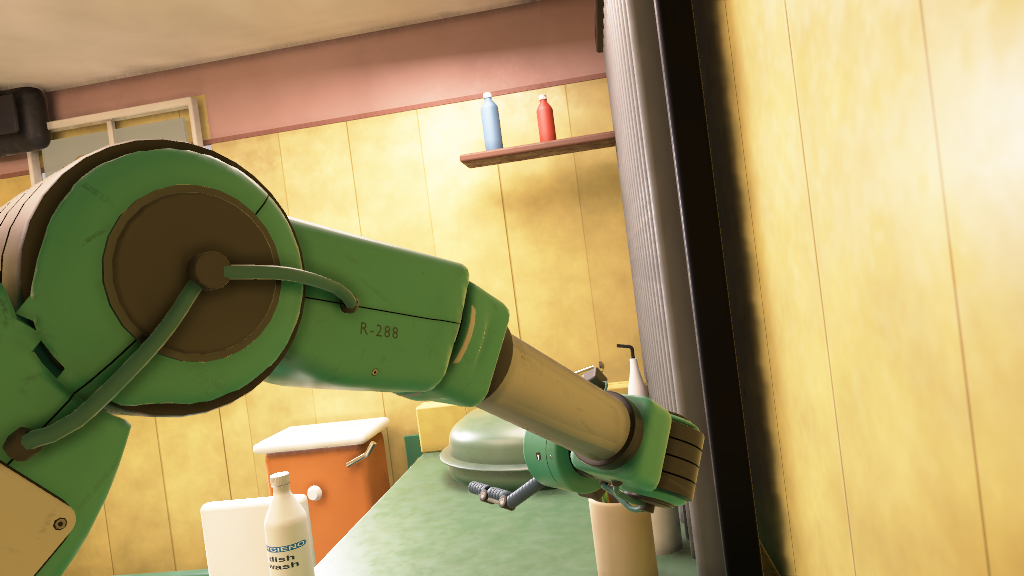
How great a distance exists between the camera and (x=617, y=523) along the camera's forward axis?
1176 millimetres

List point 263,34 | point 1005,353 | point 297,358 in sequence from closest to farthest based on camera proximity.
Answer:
1. point 297,358
2. point 1005,353
3. point 263,34

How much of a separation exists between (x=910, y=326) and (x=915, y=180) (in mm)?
124

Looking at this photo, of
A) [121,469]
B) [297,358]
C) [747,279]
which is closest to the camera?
[297,358]

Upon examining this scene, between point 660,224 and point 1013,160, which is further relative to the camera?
point 660,224

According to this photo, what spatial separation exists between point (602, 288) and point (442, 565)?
1.424 metres

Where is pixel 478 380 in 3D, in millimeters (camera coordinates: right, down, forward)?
(-21, 59, 427)

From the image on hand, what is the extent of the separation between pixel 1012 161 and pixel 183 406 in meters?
0.465

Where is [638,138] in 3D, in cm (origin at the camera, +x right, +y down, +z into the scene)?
(26.0, -30.7, 136.9)

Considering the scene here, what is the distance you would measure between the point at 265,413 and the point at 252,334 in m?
2.738

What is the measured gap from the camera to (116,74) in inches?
110.39

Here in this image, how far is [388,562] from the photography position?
146.4 cm

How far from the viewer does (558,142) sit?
7.666 ft

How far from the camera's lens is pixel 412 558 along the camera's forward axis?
1469 mm

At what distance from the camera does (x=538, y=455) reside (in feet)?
2.432

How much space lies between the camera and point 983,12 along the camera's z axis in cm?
40.4

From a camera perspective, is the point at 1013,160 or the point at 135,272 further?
the point at 1013,160

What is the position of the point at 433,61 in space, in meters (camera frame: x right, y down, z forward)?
(-0.315, -0.908, 2.671)

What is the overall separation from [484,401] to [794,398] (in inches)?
25.48

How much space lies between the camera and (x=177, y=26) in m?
2.424

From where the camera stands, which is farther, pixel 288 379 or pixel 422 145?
pixel 422 145

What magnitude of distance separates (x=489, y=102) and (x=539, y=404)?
2077 millimetres

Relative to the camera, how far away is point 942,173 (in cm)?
47.5
